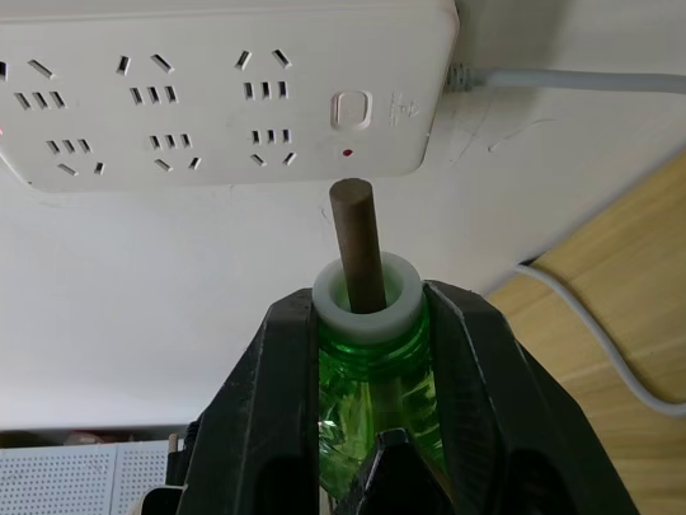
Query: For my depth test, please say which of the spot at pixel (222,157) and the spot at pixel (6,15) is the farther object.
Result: the spot at pixel (222,157)
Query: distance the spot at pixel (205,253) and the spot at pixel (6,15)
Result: 0.227 meters
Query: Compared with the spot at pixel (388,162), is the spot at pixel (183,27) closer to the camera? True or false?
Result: true
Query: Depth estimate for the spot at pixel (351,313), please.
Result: 0.096 meters
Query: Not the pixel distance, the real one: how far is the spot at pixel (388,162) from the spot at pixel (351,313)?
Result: 0.147 meters
